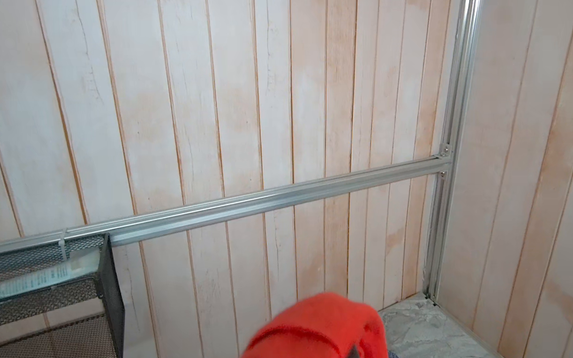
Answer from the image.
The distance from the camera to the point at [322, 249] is 72.5 centimetres.
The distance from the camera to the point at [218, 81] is 53.2 centimetres.
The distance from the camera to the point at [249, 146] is 58.7 centimetres.
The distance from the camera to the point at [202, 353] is 67.3 centimetres.
